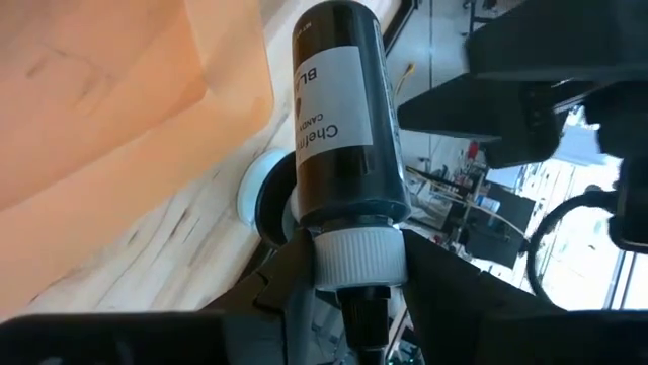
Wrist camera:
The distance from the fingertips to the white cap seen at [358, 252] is 2.1 cm.
